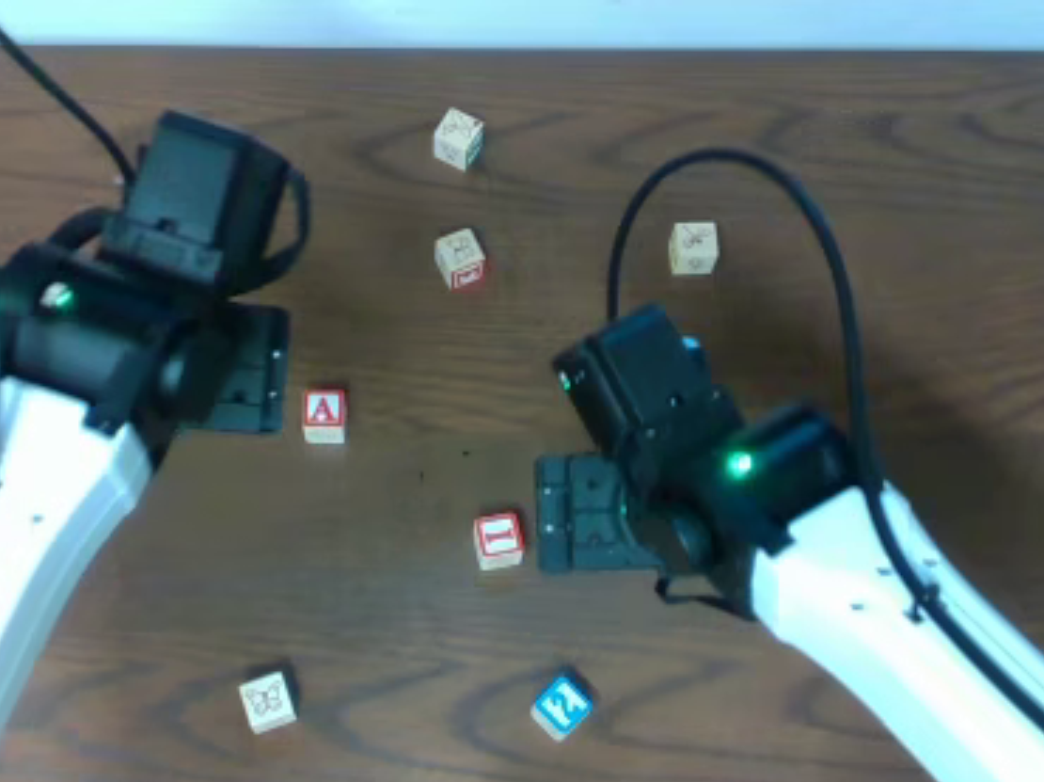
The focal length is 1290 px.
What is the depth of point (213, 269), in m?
0.517
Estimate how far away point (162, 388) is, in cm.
47.4
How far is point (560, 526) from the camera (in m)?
0.731
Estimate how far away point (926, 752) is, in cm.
48.8
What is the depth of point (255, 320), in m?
0.649
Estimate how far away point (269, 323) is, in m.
0.651
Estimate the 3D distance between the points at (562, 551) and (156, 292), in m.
0.334
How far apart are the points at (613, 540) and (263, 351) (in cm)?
21.7
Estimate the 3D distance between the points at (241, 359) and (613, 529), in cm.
22.3
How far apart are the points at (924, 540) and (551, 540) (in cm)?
26.5
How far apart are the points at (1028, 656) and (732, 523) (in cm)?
11.9
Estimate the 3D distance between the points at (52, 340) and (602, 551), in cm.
35.0
